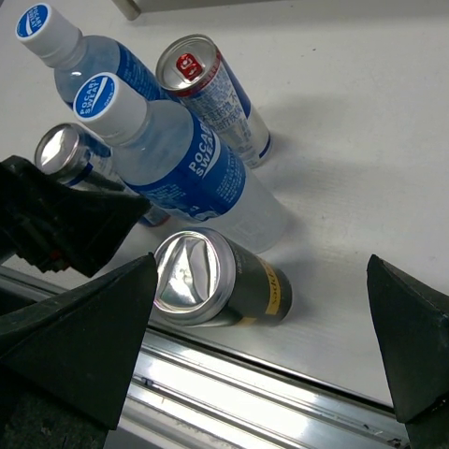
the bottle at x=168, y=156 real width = 57 mm
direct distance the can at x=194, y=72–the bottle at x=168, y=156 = 98 mm
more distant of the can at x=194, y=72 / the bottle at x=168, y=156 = The can
